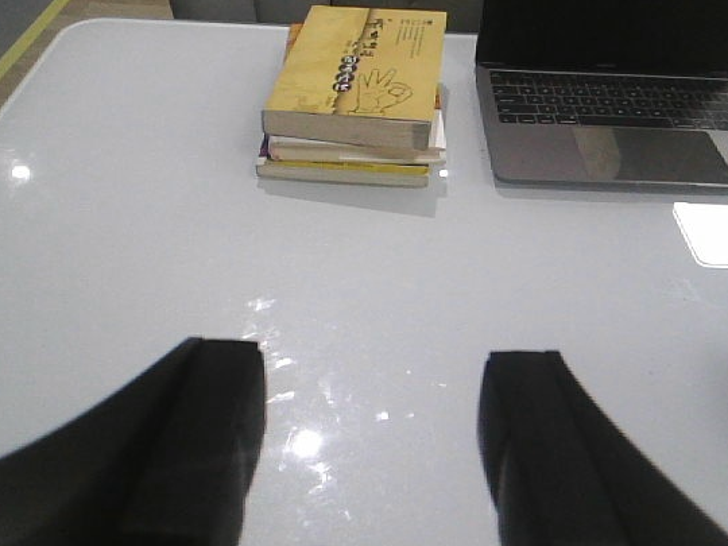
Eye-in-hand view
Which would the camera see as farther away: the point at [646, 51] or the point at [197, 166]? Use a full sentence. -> Comparing how far the point at [646, 51] and the point at [197, 166] are from the camera, the farther is the point at [646, 51].
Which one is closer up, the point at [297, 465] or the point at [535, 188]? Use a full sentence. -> Weighing the point at [297, 465] against the point at [535, 188] for camera distance, the nearer is the point at [297, 465].
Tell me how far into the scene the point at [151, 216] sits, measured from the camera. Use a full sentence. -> From the viewpoint of this photo, the point at [151, 216] is 0.551 m away.
